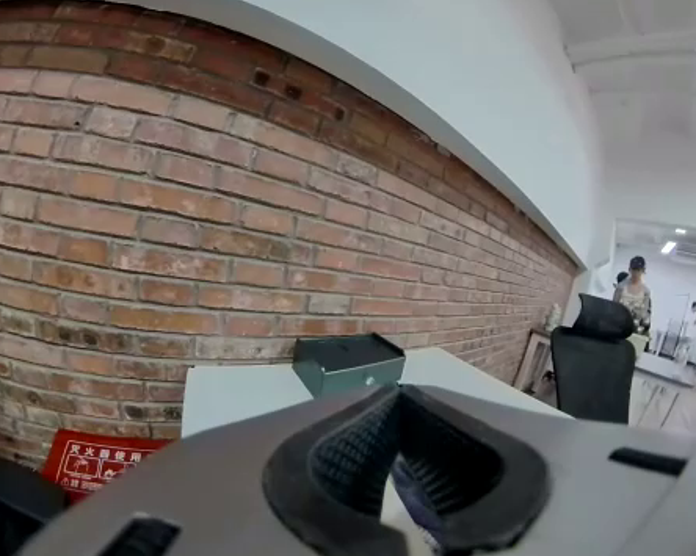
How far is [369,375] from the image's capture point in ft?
1.702

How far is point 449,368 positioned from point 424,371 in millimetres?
100

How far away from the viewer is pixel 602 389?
54.4cm

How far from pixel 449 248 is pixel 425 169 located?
0.290m

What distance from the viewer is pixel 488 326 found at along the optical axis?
1.050 metres

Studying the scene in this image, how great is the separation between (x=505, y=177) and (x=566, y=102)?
109.3cm

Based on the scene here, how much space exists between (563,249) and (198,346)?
2348mm

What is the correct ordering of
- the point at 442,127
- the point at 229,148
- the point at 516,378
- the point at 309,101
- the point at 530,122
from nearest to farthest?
the point at 229,148 < the point at 309,101 < the point at 442,127 < the point at 530,122 < the point at 516,378

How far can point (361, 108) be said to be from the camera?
20.67 inches

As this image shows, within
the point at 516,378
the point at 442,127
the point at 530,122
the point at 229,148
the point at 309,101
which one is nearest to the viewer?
the point at 229,148

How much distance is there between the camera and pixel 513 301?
3.769 ft

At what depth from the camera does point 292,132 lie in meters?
0.478

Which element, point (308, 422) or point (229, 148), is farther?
point (229, 148)

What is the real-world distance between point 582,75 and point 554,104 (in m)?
1.212

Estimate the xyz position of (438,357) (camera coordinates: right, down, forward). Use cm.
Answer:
(30.4, 28.4, 75.9)

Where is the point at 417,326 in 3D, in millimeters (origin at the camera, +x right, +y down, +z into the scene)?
(239, 173, 791)

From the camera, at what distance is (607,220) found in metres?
1.638

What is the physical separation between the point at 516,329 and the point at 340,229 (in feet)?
4.496

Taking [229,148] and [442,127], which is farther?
[442,127]

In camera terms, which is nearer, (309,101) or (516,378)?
(309,101)

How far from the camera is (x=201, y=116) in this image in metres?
0.394

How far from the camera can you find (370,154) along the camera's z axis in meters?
0.570

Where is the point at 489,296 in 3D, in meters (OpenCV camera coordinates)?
(0.670, 0.097, 0.994)
